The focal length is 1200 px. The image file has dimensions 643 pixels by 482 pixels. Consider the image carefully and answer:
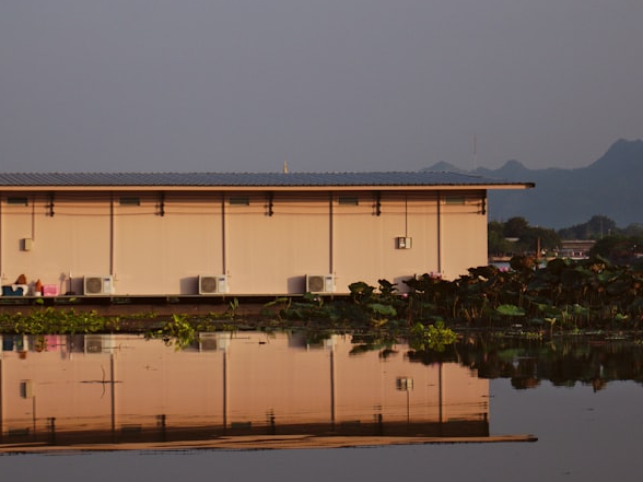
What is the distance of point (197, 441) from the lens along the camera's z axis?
1049 centimetres

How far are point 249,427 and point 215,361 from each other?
617cm

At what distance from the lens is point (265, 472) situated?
9143 millimetres

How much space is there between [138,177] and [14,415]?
1918 centimetres

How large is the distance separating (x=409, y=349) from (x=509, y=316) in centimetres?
575

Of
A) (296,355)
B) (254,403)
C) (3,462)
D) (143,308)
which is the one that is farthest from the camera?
(143,308)

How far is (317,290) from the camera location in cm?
2929

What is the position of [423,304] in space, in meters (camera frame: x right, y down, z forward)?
(2.17, 1.35, 25.73)

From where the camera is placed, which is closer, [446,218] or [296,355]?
[296,355]

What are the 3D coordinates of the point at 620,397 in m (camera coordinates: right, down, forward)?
(3.33, 1.74, 13.59)

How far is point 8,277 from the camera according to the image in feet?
92.8

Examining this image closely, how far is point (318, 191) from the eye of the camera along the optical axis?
97.4ft

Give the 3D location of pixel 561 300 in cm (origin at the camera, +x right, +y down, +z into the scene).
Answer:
(492, 121, 2491)

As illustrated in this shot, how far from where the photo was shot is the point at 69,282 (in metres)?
28.6

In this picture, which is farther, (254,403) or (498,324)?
(498,324)

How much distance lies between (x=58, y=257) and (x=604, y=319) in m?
12.9

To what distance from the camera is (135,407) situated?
41.2 ft

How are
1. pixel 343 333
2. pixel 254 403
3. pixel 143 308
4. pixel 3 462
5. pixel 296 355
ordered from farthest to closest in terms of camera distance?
pixel 143 308 > pixel 343 333 > pixel 296 355 > pixel 254 403 > pixel 3 462

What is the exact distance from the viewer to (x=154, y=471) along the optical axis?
913 cm

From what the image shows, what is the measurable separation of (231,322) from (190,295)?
12.0 feet

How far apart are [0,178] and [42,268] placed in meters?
2.90

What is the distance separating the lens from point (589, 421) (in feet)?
38.6

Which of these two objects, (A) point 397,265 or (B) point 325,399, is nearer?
(B) point 325,399
